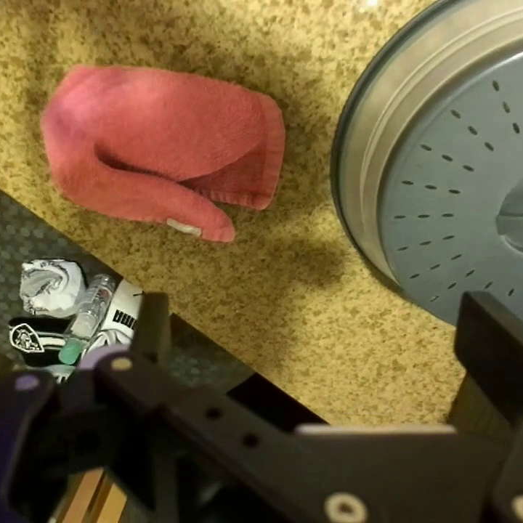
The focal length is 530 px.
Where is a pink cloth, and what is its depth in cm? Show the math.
Position in the image: (164, 139)
Edge pixels: (41, 118), (278, 175)
Size in the image = sqrt((278 - 41)**2 + (175 - 118)**2) = 244 px
Physical size ~ 17.9 cm
Distance from the camera = focal length * physical size / size in the image = 530 * 17.9 / 244 = 38.9 cm
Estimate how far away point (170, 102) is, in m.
0.37
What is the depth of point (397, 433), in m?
0.10
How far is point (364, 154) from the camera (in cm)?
37.0
